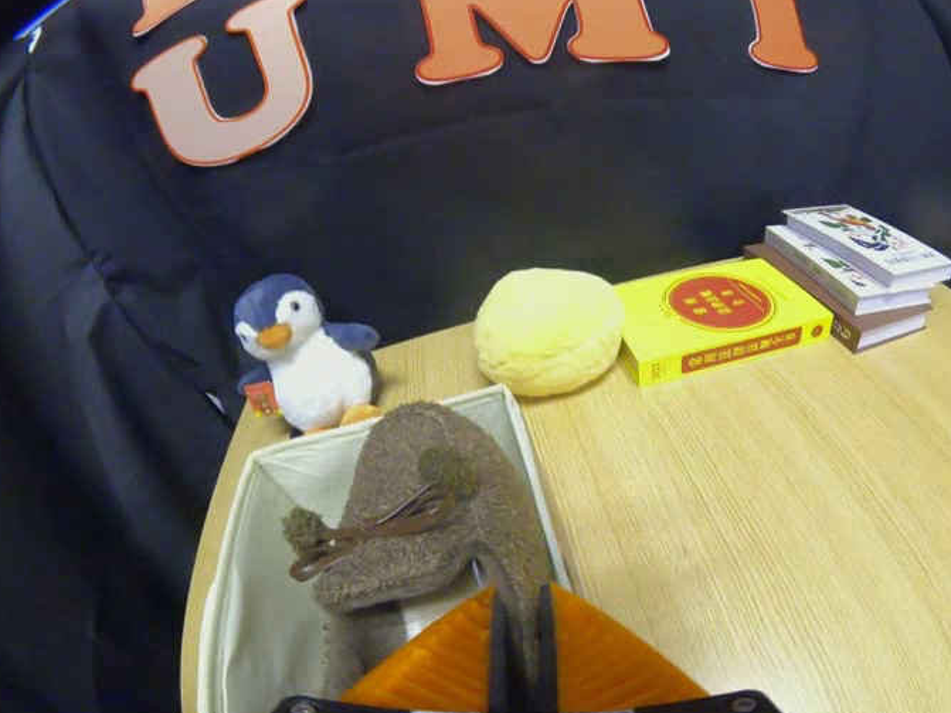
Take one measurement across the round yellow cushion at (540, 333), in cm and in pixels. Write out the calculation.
True span ≈ 15.8 cm
Edge pixels: (474, 333), (624, 333)
Span in pixels = 624 - 474 = 150 px
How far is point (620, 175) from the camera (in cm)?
60.1
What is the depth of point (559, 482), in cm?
42.5
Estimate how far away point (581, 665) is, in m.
0.092
